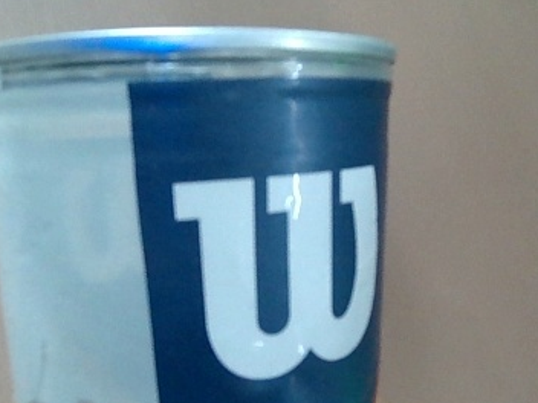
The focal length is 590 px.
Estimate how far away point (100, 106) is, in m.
0.081
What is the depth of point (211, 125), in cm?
8.1
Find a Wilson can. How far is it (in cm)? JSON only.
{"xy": [187, 177], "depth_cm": 8.2}
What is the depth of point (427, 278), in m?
0.369
